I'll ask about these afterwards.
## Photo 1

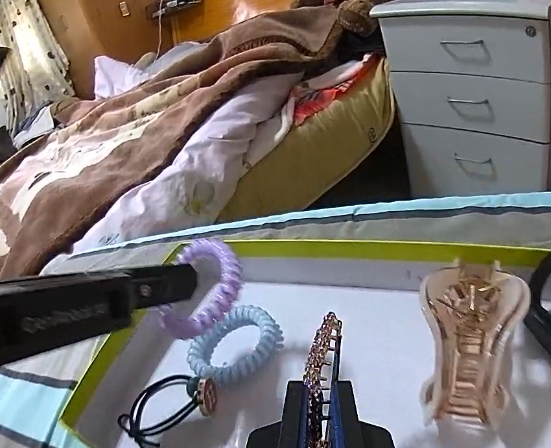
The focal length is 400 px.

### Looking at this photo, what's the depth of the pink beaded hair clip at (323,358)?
12.5 cm, roughly.

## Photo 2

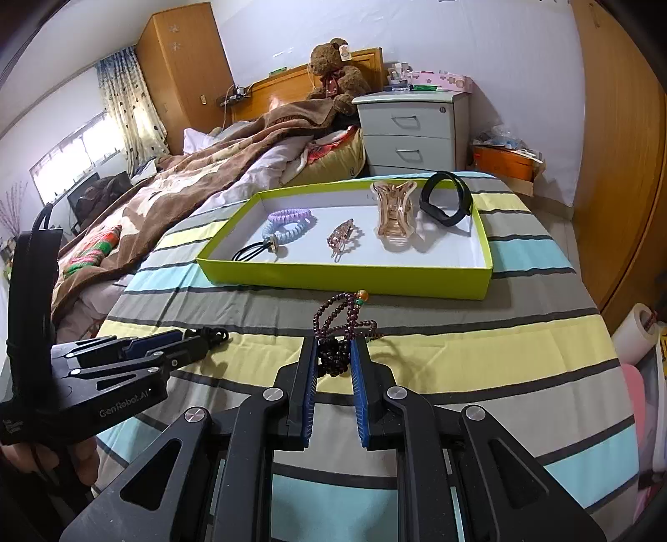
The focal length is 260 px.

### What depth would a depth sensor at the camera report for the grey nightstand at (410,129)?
It's about 81.0 cm away.

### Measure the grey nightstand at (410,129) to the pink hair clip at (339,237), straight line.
Roughly 81.0 cm.

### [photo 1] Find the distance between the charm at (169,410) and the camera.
20.0 cm.

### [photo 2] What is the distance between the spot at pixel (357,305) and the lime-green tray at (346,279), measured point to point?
It comes to 6.8 cm.

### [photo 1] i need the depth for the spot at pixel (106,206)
Somewhere near 61.9 cm.

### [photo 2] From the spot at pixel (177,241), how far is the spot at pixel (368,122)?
Roughly 86.0 cm.

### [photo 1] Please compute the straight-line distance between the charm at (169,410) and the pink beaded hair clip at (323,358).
roughly 12.2 cm

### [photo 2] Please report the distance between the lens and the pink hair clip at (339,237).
Estimated at 26.0 cm.

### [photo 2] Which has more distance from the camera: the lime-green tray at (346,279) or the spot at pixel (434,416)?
Looks like the lime-green tray at (346,279).

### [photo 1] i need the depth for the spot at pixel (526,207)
I'd say 24.3 cm.

